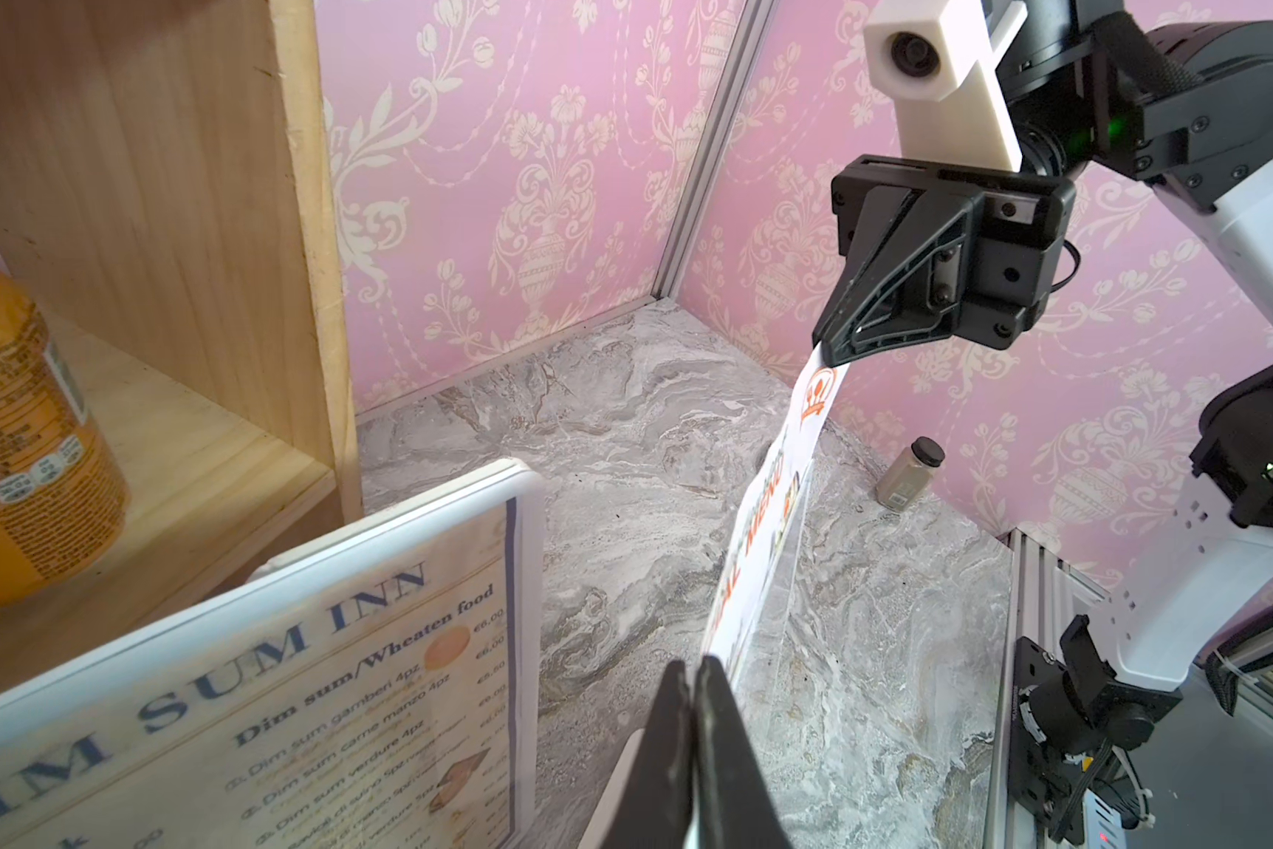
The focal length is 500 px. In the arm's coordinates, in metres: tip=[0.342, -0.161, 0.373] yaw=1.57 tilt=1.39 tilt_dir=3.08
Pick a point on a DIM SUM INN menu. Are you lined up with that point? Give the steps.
DIM SUM INN menu: at (297, 690)
Spot straight below the gripper: below the image
Error right in the image ≈ -0.099 m
Error up in the image ≈ 0.026 m
Image right, in the arm's axes = (cos(yaw), sin(yaw)) = (cos(1.57), sin(1.57)) = (0.001, 1.000)
Image up, in the arm's axes = (-sin(yaw), cos(yaw)) = (-1.000, 0.001)
Move = error right × image right + error up × image up = -0.099 × (0.001, 1.000) + 0.026 × (-1.000, 0.001) = (-0.026, -0.099) m
New position = tip + move = (0.342, -0.161) + (-0.026, -0.099) = (0.316, -0.260) m
Distance to move = √((-0.026)² + (-0.099)²) = 0.102 m
Lined up (within 0.02 m)? 0.102 ≥ 0.02, so no
